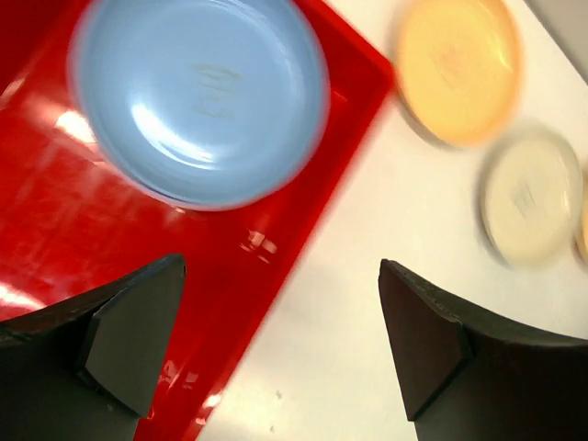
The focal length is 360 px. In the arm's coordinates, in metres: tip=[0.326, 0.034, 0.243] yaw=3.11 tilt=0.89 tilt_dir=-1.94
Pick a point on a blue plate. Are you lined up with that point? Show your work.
Blue plate: at (197, 96)
Spot straight below the gripper: (201, 228)
Error right in the picture ≈ -0.008 m
Error up in the picture ≈ 0.118 m
Picture right, in the arm's axes = (cos(yaw), sin(yaw)) = (cos(3.11), sin(3.11)) = (-1.000, 0.032)
Picture up, in the arm's axes = (-sin(yaw), cos(yaw)) = (-0.032, -1.000)
Move = error right · picture right + error up · picture up = -0.008 · (-1.000, 0.032) + 0.118 · (-0.032, -1.000) = (0.004, -0.118) m
New position = tip + move = (0.326, 0.034) + (0.004, -0.118) = (0.330, -0.084) m
Length of the move = √(0.004² + (-0.118)²) = 0.118 m
Lined up (within 0.02 m)? 0.118 ≥ 0.02, so no
